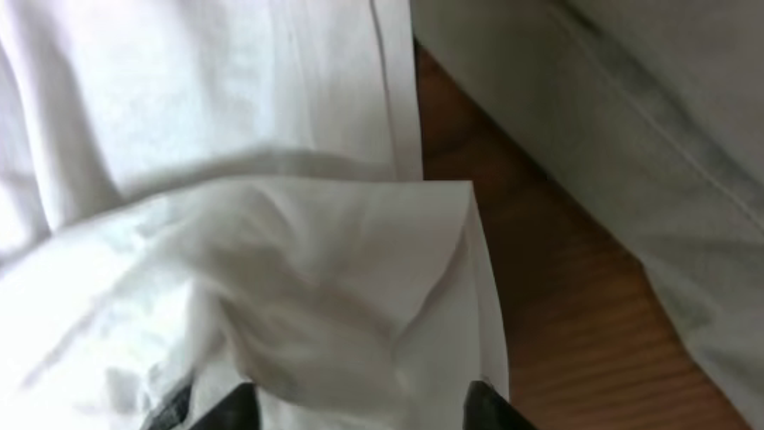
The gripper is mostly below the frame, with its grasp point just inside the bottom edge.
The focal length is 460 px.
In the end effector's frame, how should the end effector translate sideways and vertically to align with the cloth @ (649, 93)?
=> Right by 8.0 cm; up by 5.9 cm.
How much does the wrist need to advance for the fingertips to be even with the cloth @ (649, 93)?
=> Approx. 6.2 cm.
